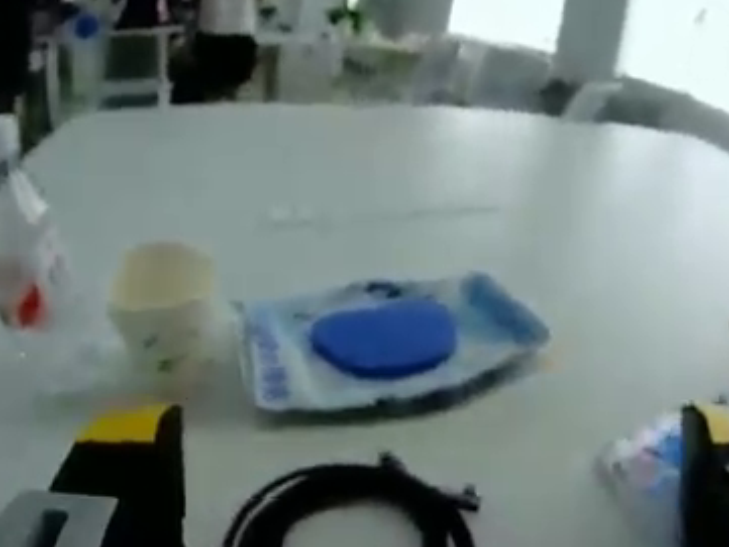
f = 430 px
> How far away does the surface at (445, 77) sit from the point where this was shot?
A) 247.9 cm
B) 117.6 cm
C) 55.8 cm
A
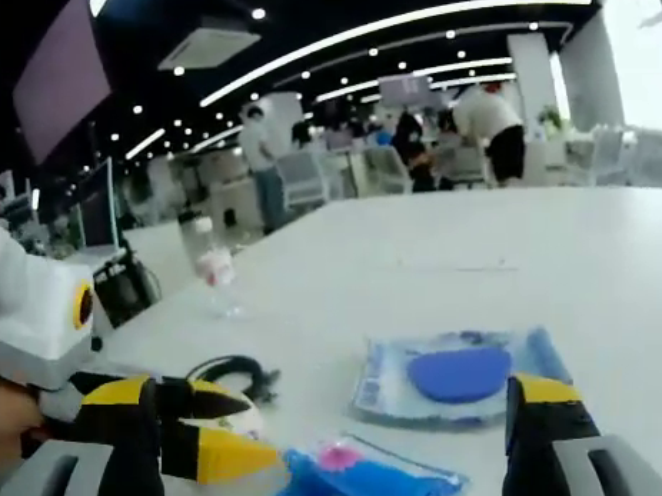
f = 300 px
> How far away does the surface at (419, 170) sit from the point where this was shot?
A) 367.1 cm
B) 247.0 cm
B
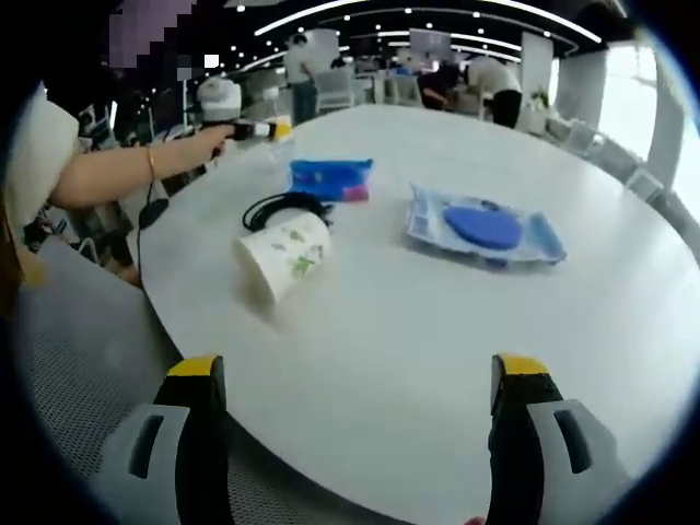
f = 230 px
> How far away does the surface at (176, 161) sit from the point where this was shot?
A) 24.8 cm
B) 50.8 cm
A
